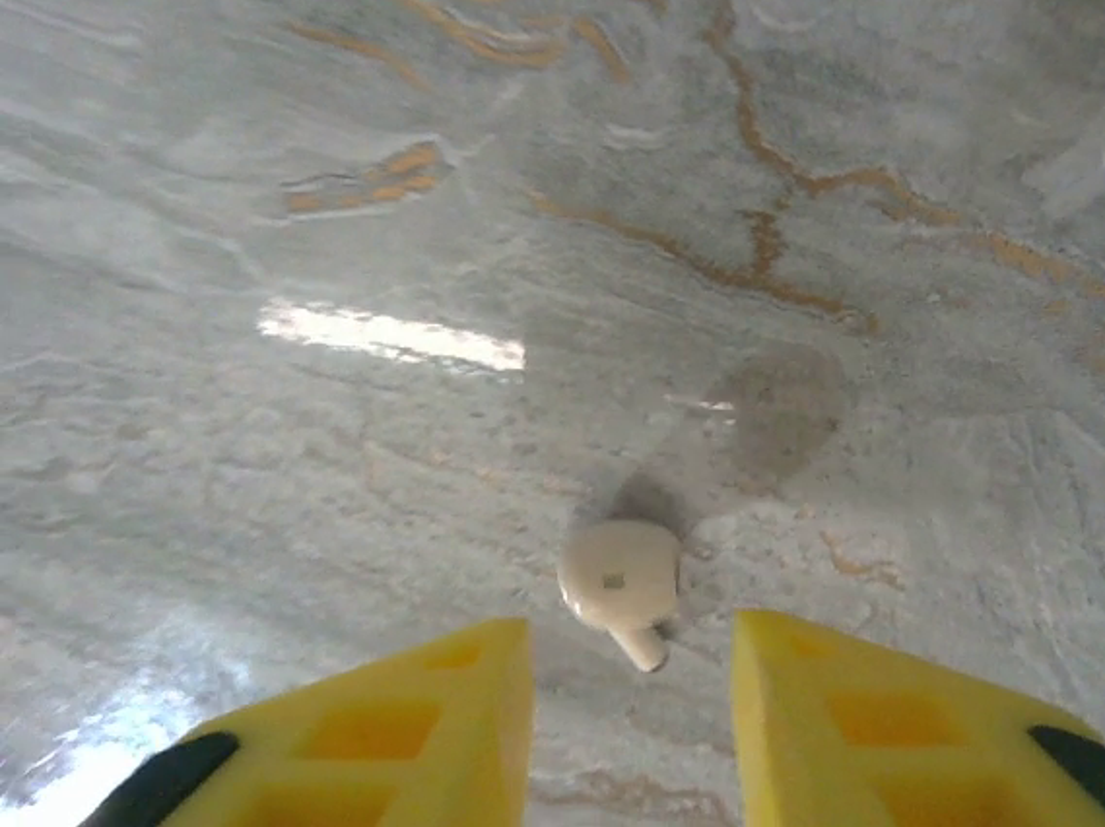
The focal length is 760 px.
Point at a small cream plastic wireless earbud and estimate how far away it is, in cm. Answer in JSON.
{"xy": [618, 562], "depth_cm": 11.1}
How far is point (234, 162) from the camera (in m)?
0.100
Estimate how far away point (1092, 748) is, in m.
0.060
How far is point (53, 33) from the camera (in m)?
0.096
